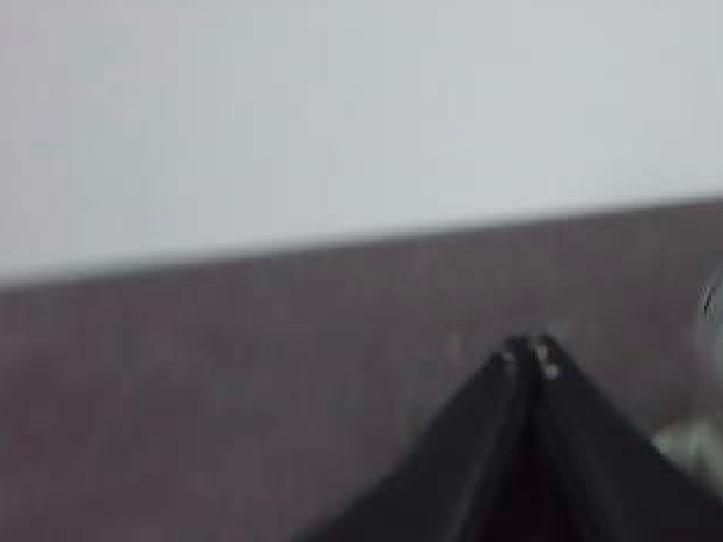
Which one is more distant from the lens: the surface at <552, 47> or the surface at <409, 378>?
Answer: The surface at <552, 47>.
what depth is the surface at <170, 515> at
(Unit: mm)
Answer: 560 millimetres.
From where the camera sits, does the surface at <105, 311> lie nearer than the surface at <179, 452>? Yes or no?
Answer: No.
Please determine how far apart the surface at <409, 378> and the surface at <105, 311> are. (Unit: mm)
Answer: 257 millimetres.
